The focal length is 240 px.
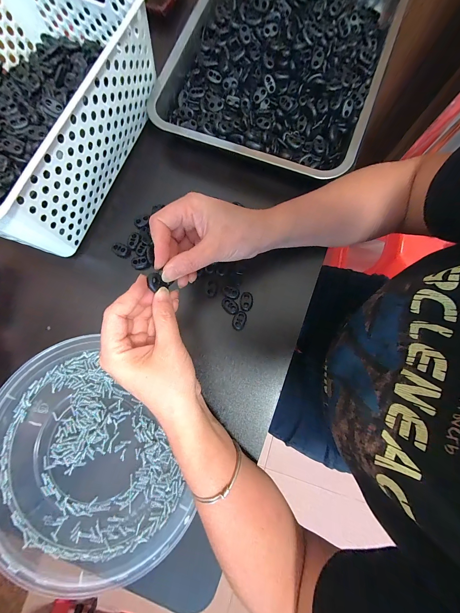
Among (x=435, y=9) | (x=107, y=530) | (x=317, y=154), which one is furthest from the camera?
(x=435, y=9)

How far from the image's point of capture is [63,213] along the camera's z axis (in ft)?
0.869

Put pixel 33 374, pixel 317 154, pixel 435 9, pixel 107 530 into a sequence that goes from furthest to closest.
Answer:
pixel 435 9 > pixel 317 154 > pixel 33 374 > pixel 107 530

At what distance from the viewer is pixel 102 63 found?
0.782 ft

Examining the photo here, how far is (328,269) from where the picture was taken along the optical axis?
0.503 metres

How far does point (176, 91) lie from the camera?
34.3 centimetres

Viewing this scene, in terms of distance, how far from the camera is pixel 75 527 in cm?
25.0

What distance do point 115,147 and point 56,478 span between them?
380 millimetres

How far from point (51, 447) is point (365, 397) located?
1.085ft

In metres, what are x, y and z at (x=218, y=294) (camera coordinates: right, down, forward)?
(-0.014, -0.015, 0.304)

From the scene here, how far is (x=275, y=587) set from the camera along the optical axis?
0.684ft

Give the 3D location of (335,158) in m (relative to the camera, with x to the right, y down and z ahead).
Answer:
(0.135, -0.189, 0.312)

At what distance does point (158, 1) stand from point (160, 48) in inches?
2.13

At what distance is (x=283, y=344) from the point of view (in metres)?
0.358

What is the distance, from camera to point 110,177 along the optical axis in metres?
0.316

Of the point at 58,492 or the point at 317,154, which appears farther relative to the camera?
the point at 317,154

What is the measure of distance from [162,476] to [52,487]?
11.5 cm

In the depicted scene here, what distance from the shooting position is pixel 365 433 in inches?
8.49

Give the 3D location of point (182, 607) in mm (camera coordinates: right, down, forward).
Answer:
(-48, 303, 246)

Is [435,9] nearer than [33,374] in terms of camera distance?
No

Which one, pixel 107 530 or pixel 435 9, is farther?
pixel 435 9

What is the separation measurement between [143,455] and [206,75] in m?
0.482

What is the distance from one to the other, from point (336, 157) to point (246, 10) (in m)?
0.235
